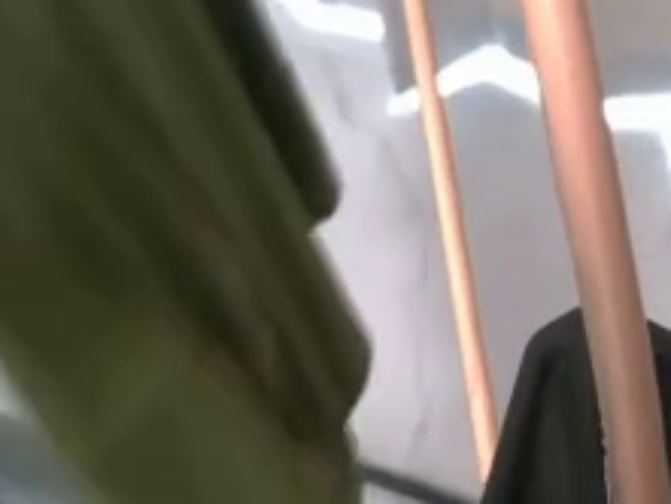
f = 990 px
Range to point (x=475, y=56)?
1: 0.77 m 2: 1.37 m
2
which one is more distant point (x=378, y=71) or point (x=408, y=453)
1: point (x=378, y=71) 2: point (x=408, y=453)
1
Check whether the distance from the camera to point (x=368, y=299) is below 0.6 m.
1: No 2: Yes
1
Need depth of point (x=393, y=323) from the camera.
1: 0.58 m 2: 1.22 m 3: 2.58 m
2
Distance of point (x=469, y=147) from the lens?
1: 0.66 m 2: 2.68 m 3: 1.33 m 4: 5.38 m
3
From this vantage point, how far off is point (x=651, y=180)?
1: 2.30 m 2: 0.37 m 3: 1.25 m 4: 0.68 m
3
